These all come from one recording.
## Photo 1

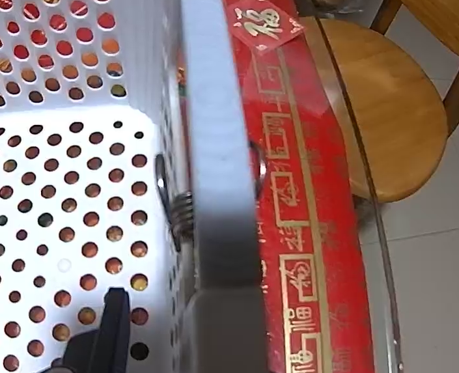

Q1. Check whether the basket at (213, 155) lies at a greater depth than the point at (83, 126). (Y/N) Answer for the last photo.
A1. N.

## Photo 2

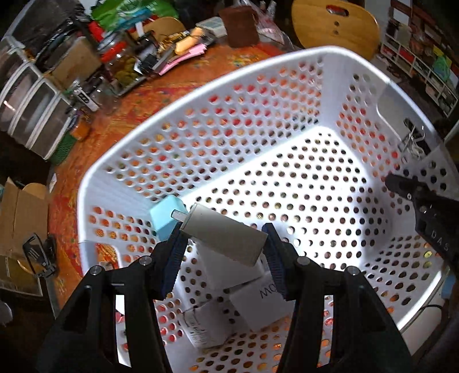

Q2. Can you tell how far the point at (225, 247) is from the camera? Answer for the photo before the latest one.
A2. 2.7 in.

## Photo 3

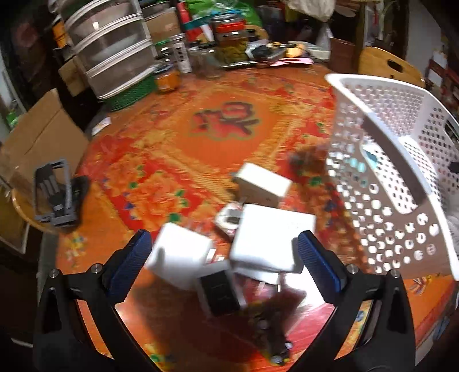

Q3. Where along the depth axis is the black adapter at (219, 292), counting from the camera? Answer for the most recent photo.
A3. 4.5 in.

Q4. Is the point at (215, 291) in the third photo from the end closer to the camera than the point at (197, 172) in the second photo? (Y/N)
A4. Y.

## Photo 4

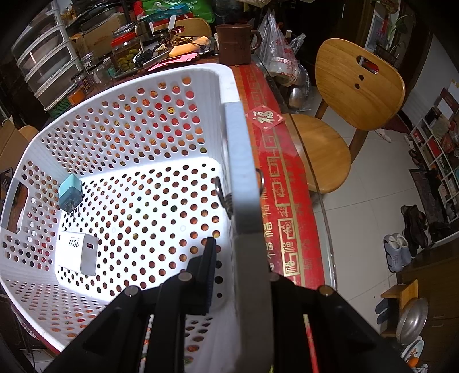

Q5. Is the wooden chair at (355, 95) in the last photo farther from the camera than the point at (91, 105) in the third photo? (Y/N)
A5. N.

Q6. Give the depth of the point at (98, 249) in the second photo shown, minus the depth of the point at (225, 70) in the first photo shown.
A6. 6.7 in.

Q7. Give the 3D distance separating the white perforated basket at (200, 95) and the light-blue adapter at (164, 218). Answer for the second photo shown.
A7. 5.6 in.

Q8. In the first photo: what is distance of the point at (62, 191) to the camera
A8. 7.7 in.

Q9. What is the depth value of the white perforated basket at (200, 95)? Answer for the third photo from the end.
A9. 5.1 in.

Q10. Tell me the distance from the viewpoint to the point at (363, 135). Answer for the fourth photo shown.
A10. 23.1 in.

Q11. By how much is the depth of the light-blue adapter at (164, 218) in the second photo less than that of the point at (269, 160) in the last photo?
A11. 1.4 in.

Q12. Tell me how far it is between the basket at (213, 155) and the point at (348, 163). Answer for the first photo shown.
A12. 7.1 in.

